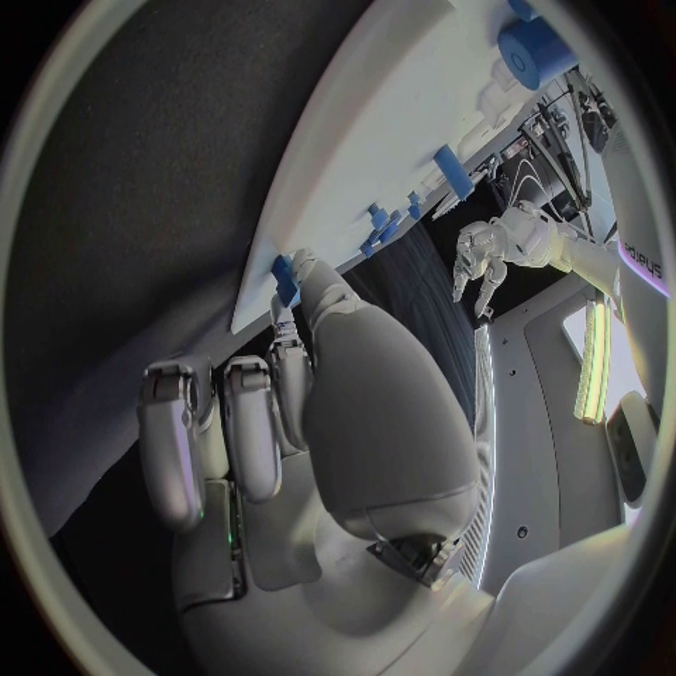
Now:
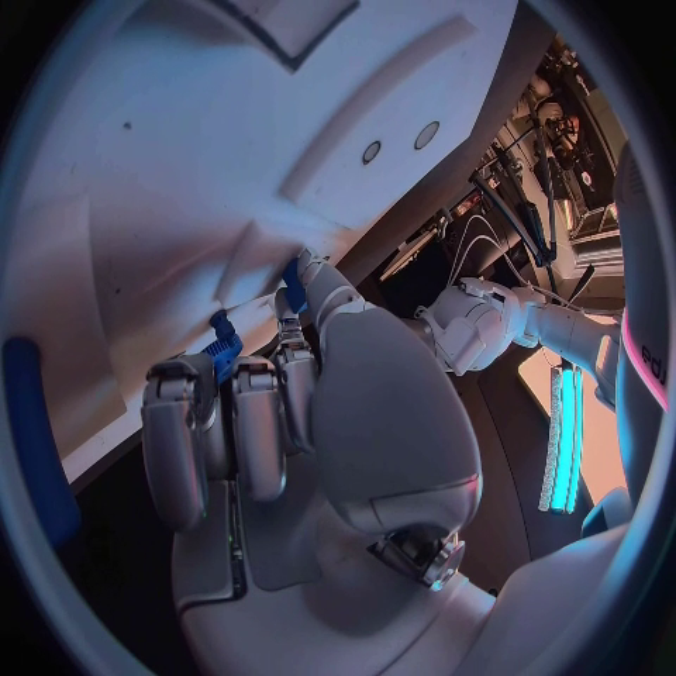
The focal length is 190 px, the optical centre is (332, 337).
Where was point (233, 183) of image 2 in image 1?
[454, 146]
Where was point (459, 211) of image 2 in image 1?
[509, 154]
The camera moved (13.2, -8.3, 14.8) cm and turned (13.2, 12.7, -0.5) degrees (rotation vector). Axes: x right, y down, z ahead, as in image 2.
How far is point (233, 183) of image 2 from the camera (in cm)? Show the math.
Same point in image 1: (454, 146)
Lens distortion: too large to triangulate
Estimated depth ≈ 5.3 cm
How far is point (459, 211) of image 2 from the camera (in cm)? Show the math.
Same point in image 1: (509, 154)
Lens distortion: too large to triangulate
Estimated depth ≈ 108.4 cm
